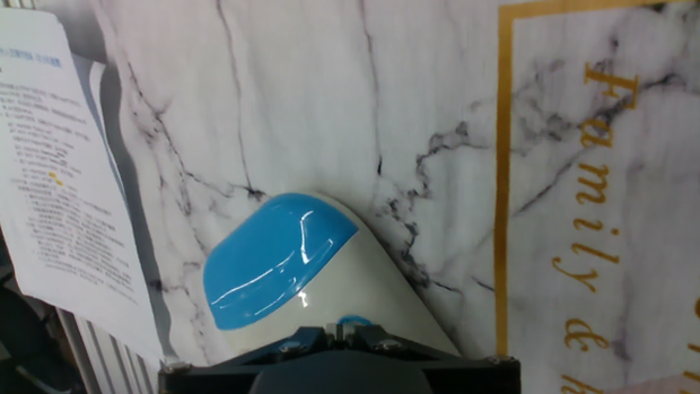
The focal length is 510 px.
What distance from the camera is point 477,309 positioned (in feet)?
0.828

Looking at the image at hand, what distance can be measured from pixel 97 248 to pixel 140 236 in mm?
74

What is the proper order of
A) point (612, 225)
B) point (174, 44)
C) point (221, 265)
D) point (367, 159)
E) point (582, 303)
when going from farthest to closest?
point (221, 265) → point (174, 44) → point (367, 159) → point (582, 303) → point (612, 225)

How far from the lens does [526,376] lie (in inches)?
9.94

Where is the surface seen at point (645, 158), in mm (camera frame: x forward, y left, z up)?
(184, -106, 14)

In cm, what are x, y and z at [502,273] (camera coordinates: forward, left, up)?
(23.5, -7.0, -3.5)

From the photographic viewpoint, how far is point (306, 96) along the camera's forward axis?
0.257 metres

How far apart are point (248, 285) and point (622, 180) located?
201mm

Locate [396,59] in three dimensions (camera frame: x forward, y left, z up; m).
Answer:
(0.222, -0.020, 0.060)

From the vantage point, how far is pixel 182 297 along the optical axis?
1.344ft

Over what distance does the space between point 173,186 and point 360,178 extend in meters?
0.159

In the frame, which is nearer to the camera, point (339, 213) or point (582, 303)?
point (582, 303)

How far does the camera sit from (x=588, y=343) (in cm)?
22.6

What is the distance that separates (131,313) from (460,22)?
15.51 inches

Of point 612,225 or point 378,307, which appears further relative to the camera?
point 378,307

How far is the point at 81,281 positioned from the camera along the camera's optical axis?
499mm

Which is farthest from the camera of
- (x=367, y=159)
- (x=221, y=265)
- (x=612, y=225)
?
(x=221, y=265)

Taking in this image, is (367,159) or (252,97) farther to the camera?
(252,97)

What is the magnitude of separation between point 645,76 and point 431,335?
0.152m

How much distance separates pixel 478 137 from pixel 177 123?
0.196 m

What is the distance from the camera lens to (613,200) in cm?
19.6

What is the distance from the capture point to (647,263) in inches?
7.80

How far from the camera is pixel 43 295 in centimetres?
55.0
